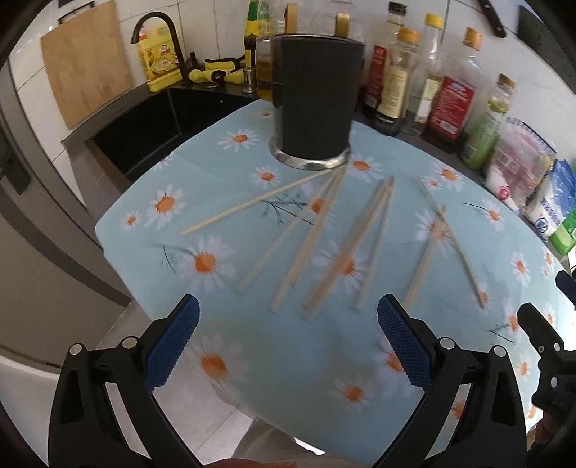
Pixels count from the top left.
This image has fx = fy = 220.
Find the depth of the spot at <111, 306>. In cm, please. Maybe 84.9 centimetres.
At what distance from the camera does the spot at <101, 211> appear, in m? 0.245 metres or so.
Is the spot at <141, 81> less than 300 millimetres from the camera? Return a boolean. false
